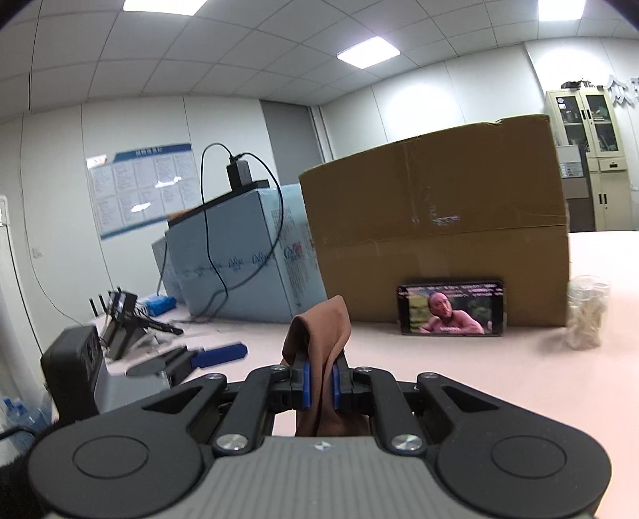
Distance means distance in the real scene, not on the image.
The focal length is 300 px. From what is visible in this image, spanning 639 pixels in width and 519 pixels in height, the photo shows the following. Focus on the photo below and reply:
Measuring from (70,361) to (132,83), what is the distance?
3097mm

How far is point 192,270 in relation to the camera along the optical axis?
0.785 meters

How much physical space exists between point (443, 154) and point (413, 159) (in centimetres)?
4.5

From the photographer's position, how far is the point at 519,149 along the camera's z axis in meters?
0.283

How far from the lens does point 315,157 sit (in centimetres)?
423.9

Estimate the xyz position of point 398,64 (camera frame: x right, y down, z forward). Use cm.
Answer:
(103.4, -289.6, 308.6)

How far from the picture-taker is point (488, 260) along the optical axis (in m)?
0.359

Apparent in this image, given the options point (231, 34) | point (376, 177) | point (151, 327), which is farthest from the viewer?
point (231, 34)

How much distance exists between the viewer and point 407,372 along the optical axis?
1.143 ft

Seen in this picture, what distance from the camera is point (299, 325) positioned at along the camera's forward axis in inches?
4.95

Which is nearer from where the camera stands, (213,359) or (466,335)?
(213,359)

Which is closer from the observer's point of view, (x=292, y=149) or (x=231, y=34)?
(x=231, y=34)

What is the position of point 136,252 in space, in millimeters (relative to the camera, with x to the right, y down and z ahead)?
(-1707, -289, 2389)

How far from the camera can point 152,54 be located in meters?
1.640

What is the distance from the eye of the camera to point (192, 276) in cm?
79.4

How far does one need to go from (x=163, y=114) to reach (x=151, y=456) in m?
3.450

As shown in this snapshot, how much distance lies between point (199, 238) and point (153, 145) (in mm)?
2566

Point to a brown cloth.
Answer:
(320,331)
